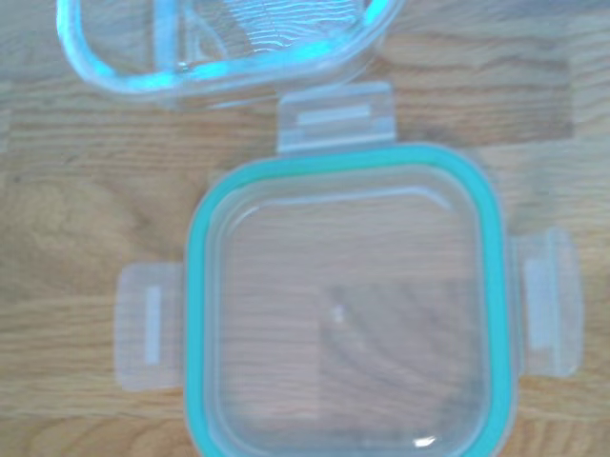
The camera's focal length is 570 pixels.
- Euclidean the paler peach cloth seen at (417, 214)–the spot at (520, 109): Paler peach cloth not found
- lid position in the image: (349, 305)
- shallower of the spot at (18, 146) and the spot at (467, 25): The spot at (467, 25)
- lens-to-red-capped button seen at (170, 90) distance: Not in frame
